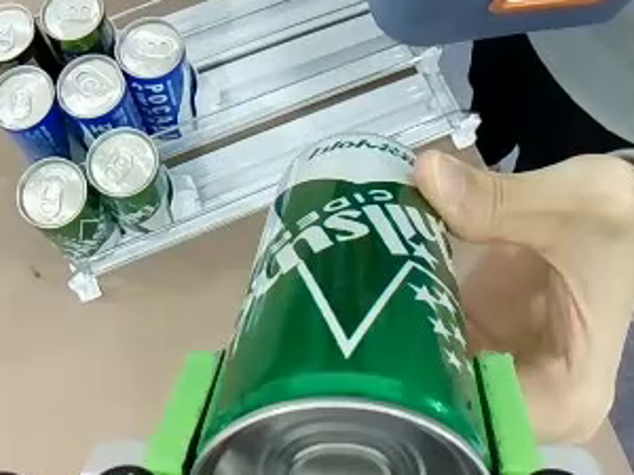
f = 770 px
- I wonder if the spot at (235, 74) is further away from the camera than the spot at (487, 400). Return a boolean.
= true
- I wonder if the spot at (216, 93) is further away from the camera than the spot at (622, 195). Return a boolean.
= true
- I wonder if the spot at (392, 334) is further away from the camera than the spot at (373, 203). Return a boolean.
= false
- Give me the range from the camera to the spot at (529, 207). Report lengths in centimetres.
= 22.5
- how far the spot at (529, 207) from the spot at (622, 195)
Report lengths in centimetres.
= 3.8
